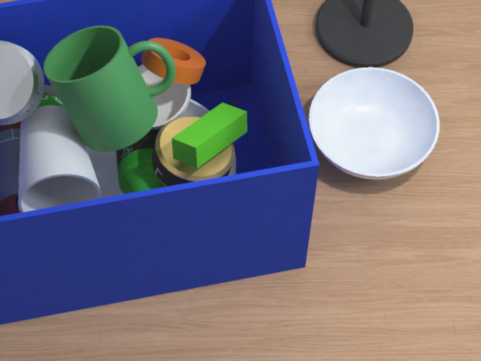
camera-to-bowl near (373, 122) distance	1.44 m
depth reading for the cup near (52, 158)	1.20 m
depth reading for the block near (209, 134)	1.22 m
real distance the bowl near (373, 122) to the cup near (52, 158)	0.43 m
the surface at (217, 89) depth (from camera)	1.46 m
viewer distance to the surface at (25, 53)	1.22 m
